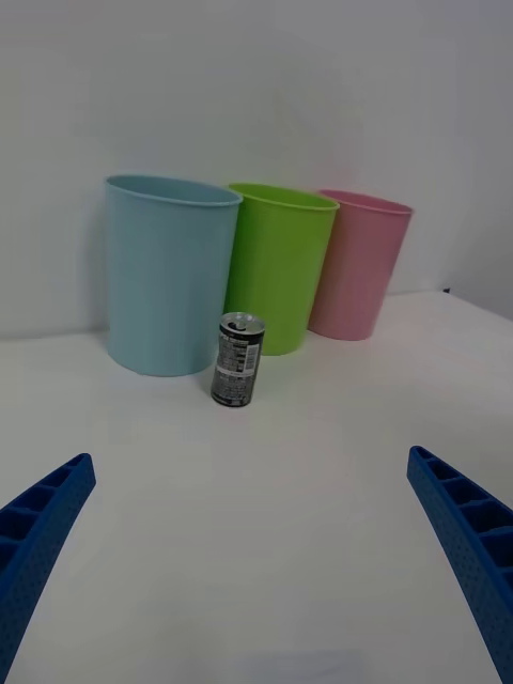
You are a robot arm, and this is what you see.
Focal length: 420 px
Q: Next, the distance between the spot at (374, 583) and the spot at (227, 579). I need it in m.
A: 0.114
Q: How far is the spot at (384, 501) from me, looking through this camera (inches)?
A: 15.7
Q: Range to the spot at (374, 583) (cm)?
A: 32.1
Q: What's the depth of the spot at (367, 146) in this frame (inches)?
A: 28.7
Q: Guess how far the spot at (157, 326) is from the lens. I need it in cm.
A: 50.5
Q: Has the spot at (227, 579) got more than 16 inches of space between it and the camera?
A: No.
